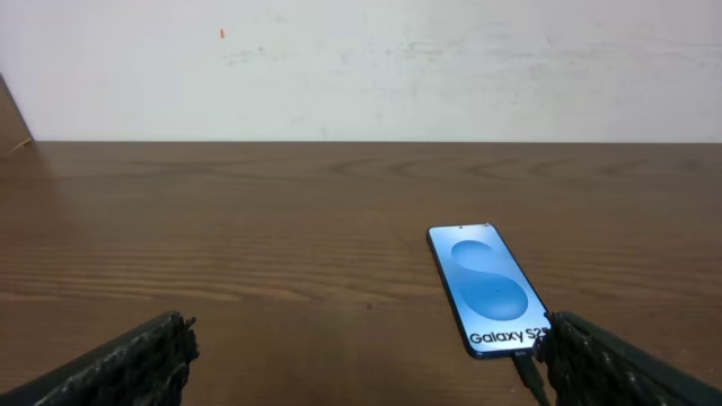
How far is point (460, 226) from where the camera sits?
399 millimetres

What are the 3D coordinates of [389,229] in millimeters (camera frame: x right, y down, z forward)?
(29, 29, 410)

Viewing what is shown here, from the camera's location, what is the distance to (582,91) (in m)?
0.582

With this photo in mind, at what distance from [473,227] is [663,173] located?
13.94 inches

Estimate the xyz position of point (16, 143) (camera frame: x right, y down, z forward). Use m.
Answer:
(-0.570, -0.097, 0.594)

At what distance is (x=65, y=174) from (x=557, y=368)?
64.6 cm

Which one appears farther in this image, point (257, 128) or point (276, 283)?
point (257, 128)

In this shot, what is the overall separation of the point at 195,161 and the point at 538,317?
1.633 ft

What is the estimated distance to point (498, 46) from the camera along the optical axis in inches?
21.58

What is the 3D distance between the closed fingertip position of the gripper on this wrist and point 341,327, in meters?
0.212

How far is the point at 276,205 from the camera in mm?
451

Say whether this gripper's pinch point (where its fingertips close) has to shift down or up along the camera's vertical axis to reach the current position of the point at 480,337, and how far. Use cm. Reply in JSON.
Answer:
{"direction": "down", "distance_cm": 6.9}

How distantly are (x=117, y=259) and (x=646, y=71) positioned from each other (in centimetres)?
76.4

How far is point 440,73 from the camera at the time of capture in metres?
0.568

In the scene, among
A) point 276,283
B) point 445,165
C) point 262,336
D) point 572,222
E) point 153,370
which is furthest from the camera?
point 445,165

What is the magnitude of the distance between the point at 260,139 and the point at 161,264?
316mm

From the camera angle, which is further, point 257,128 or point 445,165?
point 257,128

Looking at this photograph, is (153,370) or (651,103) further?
(651,103)

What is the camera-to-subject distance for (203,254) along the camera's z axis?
37.1cm

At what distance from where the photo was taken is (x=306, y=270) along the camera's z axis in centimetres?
35.2

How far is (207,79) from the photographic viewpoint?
0.574 meters

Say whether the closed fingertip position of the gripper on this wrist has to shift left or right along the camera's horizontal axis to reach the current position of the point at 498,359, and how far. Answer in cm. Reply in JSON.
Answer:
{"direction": "right", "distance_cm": 10.1}

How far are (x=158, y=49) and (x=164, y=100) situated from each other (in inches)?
3.13

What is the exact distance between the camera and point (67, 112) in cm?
60.0

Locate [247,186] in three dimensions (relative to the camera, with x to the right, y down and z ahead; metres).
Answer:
(-0.156, -0.022, 0.489)

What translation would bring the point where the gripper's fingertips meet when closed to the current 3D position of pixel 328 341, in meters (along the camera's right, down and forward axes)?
(-0.027, 0.074, 0.190)

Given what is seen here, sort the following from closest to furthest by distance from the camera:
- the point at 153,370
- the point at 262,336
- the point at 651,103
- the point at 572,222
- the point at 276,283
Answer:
the point at 153,370
the point at 262,336
the point at 276,283
the point at 572,222
the point at 651,103
